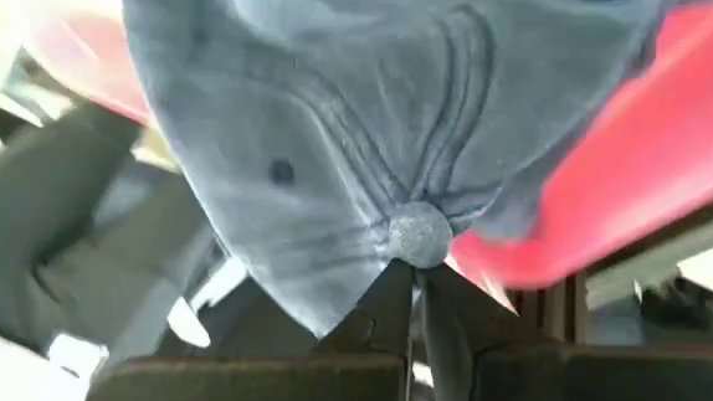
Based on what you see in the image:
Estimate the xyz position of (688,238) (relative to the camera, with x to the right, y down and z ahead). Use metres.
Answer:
(0.165, 0.019, 0.192)

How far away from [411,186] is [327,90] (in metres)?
0.04

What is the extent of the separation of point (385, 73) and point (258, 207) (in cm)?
5.8

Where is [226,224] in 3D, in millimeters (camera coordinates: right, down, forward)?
(-43, 8, 135)

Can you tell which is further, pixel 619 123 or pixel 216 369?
pixel 619 123

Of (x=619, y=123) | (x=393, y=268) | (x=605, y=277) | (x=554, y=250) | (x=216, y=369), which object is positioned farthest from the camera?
(x=605, y=277)

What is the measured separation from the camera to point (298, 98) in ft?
0.40

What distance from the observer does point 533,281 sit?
18.2 cm

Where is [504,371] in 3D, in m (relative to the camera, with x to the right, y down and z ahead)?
(0.019, 0.022, 0.050)

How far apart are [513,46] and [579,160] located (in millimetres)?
71

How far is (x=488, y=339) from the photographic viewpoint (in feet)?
0.20

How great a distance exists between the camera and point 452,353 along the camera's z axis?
0.230 ft

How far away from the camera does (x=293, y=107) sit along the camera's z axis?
0.12m

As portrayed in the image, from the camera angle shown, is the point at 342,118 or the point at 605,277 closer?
the point at 342,118

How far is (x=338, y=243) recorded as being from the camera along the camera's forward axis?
0.13 metres

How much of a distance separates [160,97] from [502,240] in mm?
149

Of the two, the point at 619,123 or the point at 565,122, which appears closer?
the point at 565,122

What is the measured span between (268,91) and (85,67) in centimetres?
10.5

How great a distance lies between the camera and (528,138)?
0.11 metres

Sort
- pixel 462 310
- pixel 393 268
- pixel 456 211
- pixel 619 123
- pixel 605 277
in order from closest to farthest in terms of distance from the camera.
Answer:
1. pixel 462 310
2. pixel 393 268
3. pixel 456 211
4. pixel 619 123
5. pixel 605 277

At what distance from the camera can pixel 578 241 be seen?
162 millimetres

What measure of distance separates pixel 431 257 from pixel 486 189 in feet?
0.10

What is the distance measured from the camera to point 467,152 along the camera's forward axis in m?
0.11
